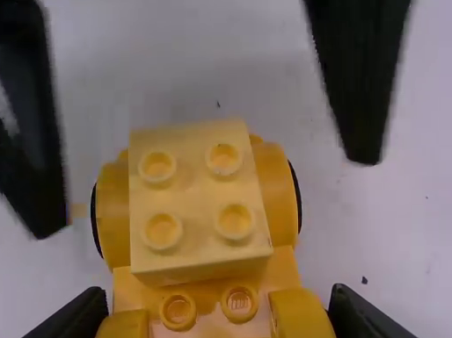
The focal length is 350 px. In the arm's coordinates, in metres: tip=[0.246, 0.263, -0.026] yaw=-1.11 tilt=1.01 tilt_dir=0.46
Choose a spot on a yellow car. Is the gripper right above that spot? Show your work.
Yellow car: pixel (198, 229)
Where the gripper would land: (217, 305)
Offset right in the image ≈ -0.004 m
Offset up in the image ≈ 0.012 m
Image right, in the arm's axes = (cos(yaw), sin(yaw)) = (cos(-1.11), sin(-1.11)) = (0.445, -0.896)
Image up, in the arm's axes = (-sin(yaw), cos(yaw)) = (0.896, 0.445)
Move = offset right × image right + offset up × image up = -0.004 × (0.445, -0.896) + 0.012 × (0.896, 0.445) = (0.009, 0.009) m
Target = tip + move = (0.246, 0.263) + (0.009, 0.009) = (0.255, 0.272) m
Distance to move = √(0.009² + 0.009²) = 0.013 m
Lined up (within 0.02 m)? 0.013 < 0.02, so yes
